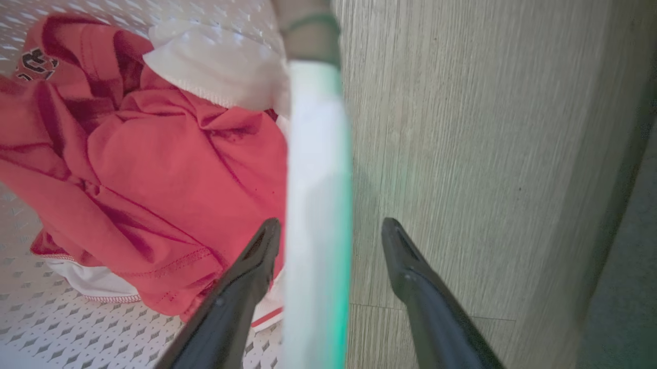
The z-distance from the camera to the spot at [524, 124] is 6.8 in.
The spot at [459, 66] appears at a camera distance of 6.8 in.
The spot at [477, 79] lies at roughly 6.8 in from the camera.
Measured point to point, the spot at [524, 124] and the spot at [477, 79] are 1.8 in apart.
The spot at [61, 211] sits 5.8 in from the camera.
